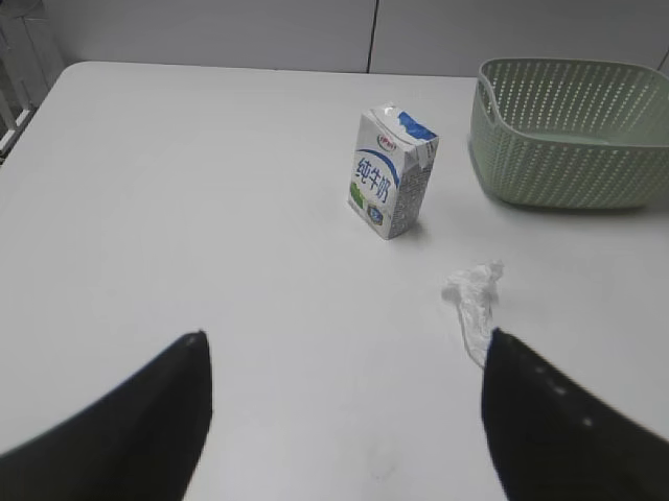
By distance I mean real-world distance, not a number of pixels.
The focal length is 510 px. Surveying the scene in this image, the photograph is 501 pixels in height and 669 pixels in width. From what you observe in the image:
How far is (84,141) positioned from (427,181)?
36.9 centimetres

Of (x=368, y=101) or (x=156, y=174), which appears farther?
(x=368, y=101)

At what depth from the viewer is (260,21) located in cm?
67.7

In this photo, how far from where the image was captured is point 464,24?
70.4 centimetres

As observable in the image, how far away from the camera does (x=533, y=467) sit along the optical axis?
9.4 centimetres

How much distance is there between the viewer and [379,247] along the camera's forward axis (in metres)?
0.478

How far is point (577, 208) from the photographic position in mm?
541

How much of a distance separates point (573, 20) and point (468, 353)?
54.3 centimetres

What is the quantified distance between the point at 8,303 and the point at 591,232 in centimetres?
52.5

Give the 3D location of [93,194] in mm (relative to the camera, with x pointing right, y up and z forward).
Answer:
(-235, 39, 496)

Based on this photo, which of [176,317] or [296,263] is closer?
[176,317]

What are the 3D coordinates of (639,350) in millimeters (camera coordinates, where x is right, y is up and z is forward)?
(244, -93, 420)

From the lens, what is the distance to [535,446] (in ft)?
0.305

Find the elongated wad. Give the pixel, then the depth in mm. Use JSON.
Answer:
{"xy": [476, 297], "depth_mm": 441}

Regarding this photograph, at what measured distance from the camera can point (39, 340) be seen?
0.379 meters

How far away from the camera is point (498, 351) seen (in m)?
0.110

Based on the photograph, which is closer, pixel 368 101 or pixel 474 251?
pixel 474 251

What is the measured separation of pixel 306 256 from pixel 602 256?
11.16 inches
